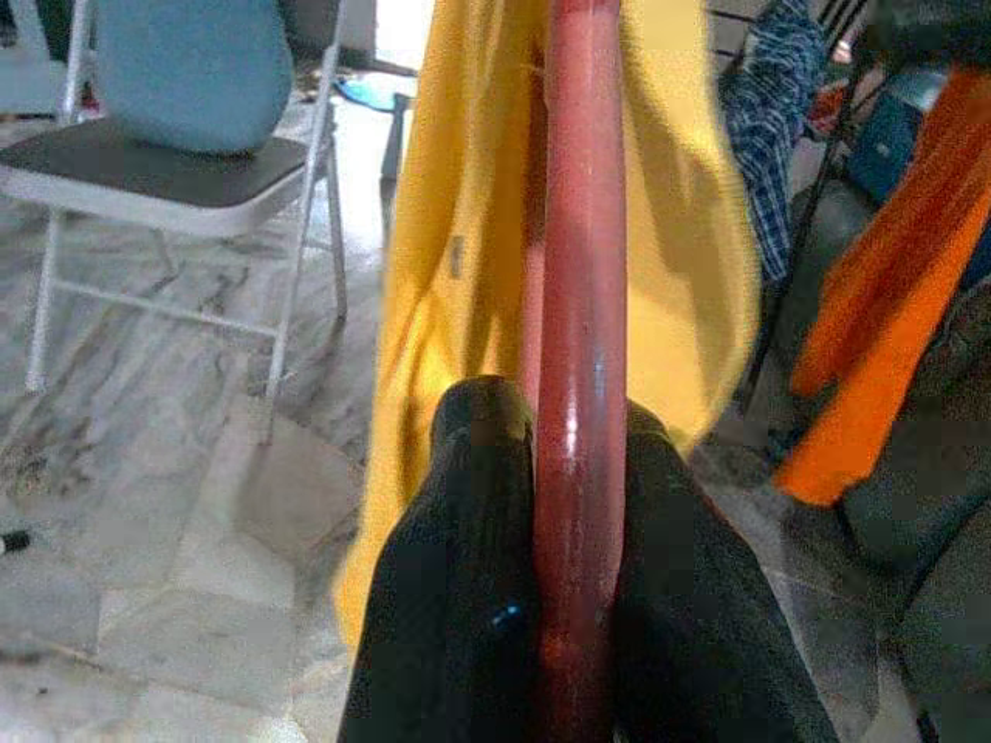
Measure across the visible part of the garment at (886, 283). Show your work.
True size ≈ 14.2 cm
Edges: (839, 261), (944, 310)
Size in pixels = √((944 - 839)² + (310 - 261)²) = 116 px
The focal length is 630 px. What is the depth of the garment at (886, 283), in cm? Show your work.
Depth = focal length · true size / size in pixels = 630 · 14.2 / 116 = 77.1 cm
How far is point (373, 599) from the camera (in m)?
0.066
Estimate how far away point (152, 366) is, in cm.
111.2
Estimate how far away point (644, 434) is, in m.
0.080
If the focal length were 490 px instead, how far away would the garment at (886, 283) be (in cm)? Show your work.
Depth = focal length · true size / size in pixels = 490 · 14.2 / 116 = 60.0 cm
